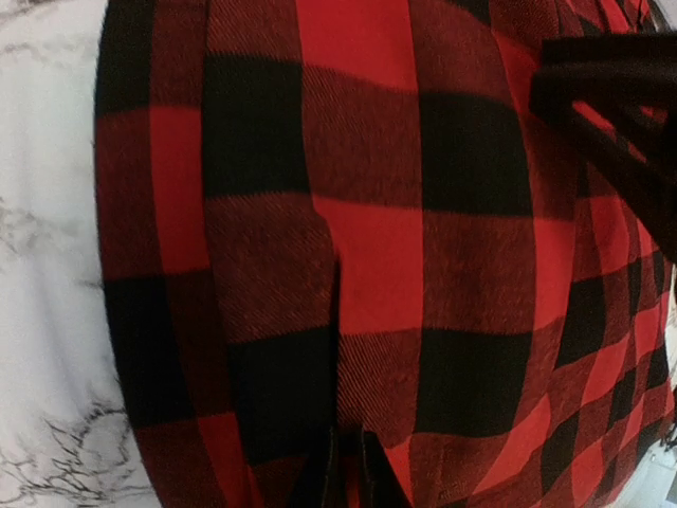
The spot at pixel (227,454) lies at roughly 87 millimeters from the camera.
The spot at pixel (240,325) sits 84 millimeters from the camera.
In this image, the depth of the spot at pixel (352,48) is roughly 90 millimeters.
From the spot at pixel (227,454) to the spot at pixel (109,187) it is 78 millimeters.
The straight-line distance between the spot at pixel (290,265) and the spot at pixel (240,325) is 19 millimeters.
Relative to the camera, the spot at pixel (290,265) sits at a depth of 87 millimeters.
